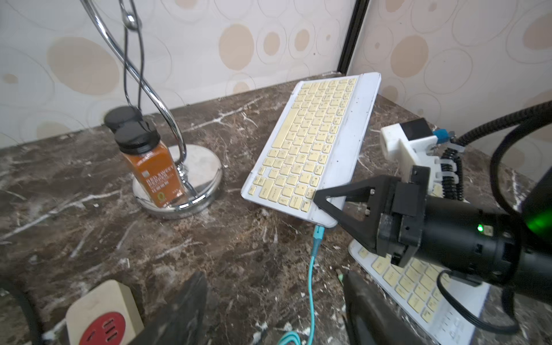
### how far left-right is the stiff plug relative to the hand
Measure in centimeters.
right: 5.2

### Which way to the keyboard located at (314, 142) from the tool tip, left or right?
right

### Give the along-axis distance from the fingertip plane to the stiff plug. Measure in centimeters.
10.2

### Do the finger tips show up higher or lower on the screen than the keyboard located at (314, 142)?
lower

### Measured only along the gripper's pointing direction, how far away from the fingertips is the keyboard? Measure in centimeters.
21.1

